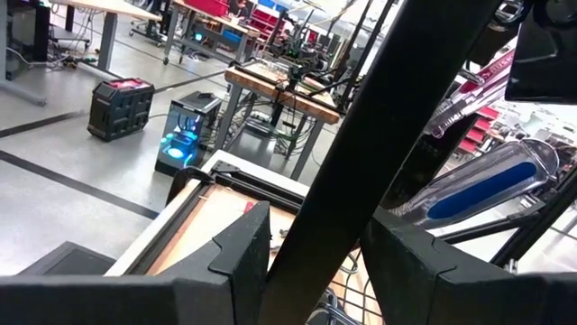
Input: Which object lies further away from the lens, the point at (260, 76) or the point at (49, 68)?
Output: The point at (49, 68)
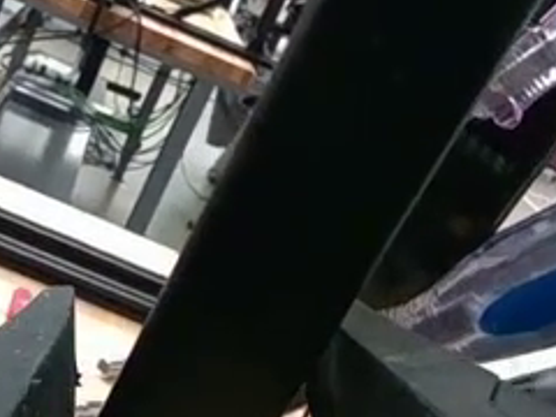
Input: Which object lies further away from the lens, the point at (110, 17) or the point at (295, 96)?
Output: The point at (110, 17)
